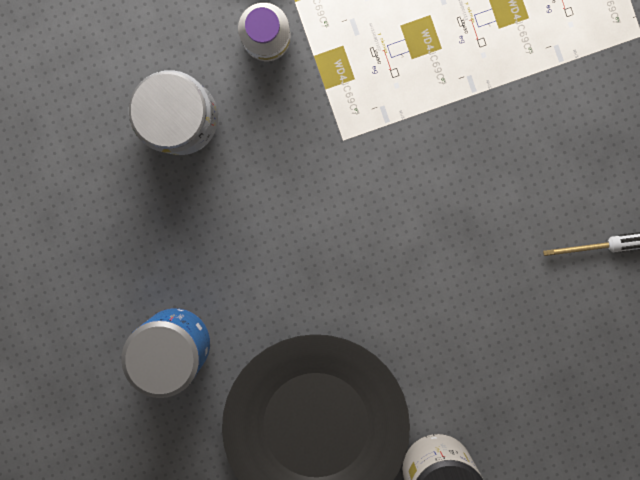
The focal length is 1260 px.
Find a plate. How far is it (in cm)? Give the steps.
Pixel: (315, 414)
Endpoints: (225, 407), (406, 407)
Apparent size = 406 - 225 = 181 px
Real size ~ 16.9 cm
Distance from the camera = focal length * real size / apparent size = 1260 * 16.9 / 181 = 117.6 cm
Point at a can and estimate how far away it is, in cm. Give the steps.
Pixel: (165, 353)
Endpoints: (140, 326), (192, 378)
Apparent size = sqrt((192 - 140)**2 + (378 - 326)**2) = 74 px
Real size ~ 6.3 cm
Distance from the camera = focal length * real size / apparent size = 1260 * 6.3 / 74 = 107.3 cm
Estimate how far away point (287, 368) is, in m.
1.19
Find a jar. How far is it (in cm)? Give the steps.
Pixel: (173, 113)
Endpoints: (173, 70), (173, 153)
Apparent size = 153 - 70 = 83 px
Real size ~ 7.2 cm
Distance from the camera = focal length * real size / apparent size = 1260 * 7.2 / 83 = 109.3 cm
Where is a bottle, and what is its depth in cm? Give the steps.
Pixel: (264, 31)
Endpoints: (241, 39), (288, 24)
Apparent size = sqrt((288 - 241)**2 + (39 - 24)**2) = 49 px
Real size ~ 4.3 cm
Distance from the camera = focal length * real size / apparent size = 1260 * 4.3 / 49 = 110.6 cm
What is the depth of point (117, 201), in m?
1.19
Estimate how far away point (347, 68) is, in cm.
118.2
